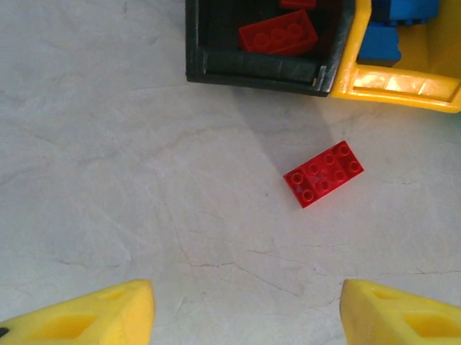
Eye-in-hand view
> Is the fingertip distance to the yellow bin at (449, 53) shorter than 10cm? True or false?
false
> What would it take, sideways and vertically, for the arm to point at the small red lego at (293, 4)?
right by 4.4cm, up by 9.6cm
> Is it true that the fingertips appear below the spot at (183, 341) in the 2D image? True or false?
false
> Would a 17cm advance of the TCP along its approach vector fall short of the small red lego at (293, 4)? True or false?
true
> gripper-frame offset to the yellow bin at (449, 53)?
right by 18.5cm, up by 5.6cm, forward by 22.9cm
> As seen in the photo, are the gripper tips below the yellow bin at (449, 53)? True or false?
true
